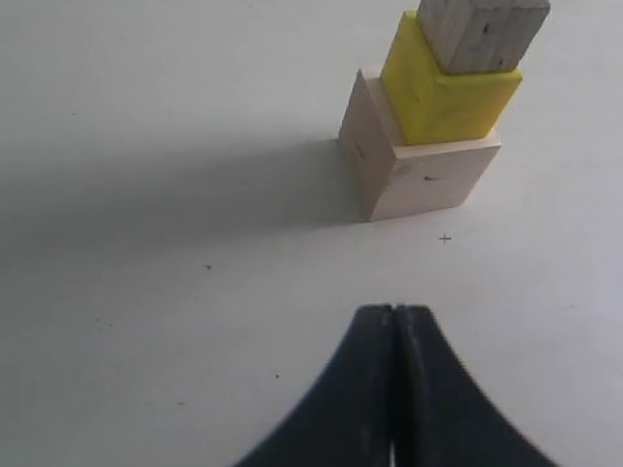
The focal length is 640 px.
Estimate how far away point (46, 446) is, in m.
0.334
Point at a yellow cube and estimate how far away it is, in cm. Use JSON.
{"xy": [440, 107], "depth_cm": 38.3}
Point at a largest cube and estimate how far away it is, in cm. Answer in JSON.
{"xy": [405, 180], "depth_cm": 42.7}
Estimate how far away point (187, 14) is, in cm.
53.4
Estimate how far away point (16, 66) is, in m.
0.462
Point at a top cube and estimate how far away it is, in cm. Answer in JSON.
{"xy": [483, 9], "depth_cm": 33.2}
